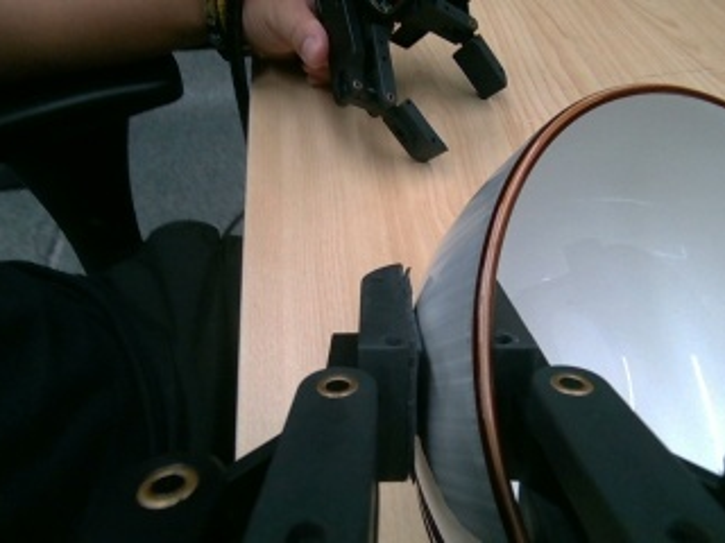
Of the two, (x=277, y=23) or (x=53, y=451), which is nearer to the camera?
(x=53, y=451)

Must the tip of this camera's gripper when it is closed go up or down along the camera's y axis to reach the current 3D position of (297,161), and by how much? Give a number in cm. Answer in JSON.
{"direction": "up", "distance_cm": 7.9}

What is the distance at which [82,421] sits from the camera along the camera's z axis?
264 millimetres

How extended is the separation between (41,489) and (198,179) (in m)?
1.013

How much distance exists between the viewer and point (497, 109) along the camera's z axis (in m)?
0.348

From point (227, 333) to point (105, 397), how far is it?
3.00 inches

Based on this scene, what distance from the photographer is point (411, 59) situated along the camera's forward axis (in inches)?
15.43

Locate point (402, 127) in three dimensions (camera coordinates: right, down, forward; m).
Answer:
(0.024, -0.088, 0.299)

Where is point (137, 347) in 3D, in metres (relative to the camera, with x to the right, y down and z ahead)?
(-0.140, 0.047, 0.314)

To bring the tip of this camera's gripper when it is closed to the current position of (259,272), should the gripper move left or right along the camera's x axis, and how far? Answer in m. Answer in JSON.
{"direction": "left", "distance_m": 0.071}

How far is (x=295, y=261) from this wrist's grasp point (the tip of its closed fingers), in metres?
0.176

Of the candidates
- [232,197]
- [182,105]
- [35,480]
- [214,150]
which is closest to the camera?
[35,480]

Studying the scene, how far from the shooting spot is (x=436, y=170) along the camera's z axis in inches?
12.43

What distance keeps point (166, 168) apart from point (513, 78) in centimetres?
101.5

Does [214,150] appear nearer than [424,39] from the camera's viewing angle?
No

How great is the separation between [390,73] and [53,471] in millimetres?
273

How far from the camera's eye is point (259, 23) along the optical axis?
34.4 cm

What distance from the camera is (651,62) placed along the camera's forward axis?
0.371 meters

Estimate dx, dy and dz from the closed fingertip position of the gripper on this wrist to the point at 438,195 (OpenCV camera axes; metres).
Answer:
(0.033, -0.053, 0.190)

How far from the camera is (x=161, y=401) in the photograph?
0.304 metres

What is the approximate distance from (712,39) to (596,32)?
0.090 m

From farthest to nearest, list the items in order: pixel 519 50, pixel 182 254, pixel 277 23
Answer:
pixel 519 50
pixel 182 254
pixel 277 23

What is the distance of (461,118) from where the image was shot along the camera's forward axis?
345 millimetres

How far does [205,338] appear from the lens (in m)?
0.320

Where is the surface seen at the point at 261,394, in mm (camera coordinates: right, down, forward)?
(-47, 58, 234)

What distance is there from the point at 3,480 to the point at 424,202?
0.818 feet

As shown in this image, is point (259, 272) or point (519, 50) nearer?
point (259, 272)
